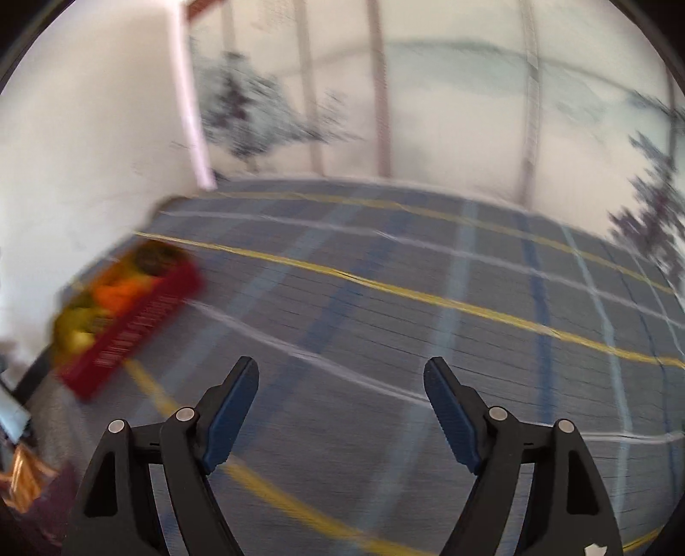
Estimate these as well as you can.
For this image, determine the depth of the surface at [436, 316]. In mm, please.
roughly 241 mm
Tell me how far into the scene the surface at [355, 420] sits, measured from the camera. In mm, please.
roughly 172 mm
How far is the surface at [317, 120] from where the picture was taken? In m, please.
roughly 1.051 m
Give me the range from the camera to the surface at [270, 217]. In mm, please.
roughly 456 mm
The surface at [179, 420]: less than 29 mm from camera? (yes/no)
no
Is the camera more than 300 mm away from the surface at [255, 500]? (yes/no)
no
